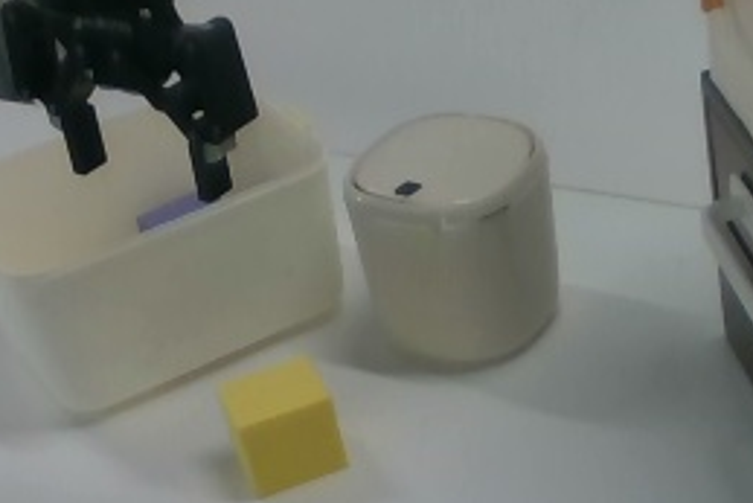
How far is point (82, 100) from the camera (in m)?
1.001
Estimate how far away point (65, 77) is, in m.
0.963
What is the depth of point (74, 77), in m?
0.959
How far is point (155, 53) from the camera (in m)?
0.928
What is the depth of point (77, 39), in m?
0.942
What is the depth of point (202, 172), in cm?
95.8
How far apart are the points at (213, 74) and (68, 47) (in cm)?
9.0
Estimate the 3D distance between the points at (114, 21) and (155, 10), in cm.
2.7
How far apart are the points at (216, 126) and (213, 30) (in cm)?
5.0
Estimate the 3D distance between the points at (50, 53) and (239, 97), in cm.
13.1
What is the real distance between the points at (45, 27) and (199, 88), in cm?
11.2
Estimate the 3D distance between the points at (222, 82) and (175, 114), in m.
0.036
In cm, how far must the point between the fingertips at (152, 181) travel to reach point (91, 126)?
5.1
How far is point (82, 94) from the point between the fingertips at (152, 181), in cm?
6.4
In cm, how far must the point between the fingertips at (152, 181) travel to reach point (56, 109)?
6.6
